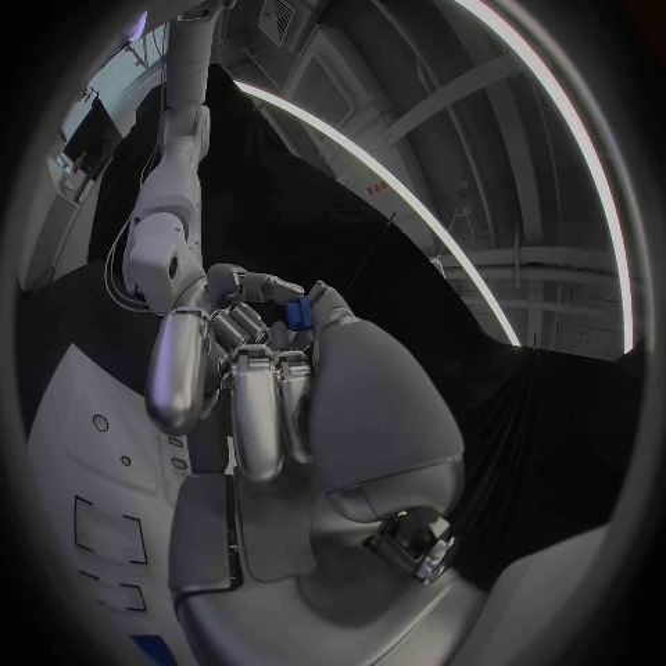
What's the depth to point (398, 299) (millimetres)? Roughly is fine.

1030 mm

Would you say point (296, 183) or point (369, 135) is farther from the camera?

point (369, 135)

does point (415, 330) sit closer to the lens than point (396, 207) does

yes

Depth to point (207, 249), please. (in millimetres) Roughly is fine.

779 mm

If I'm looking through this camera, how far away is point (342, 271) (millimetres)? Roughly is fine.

1023 mm

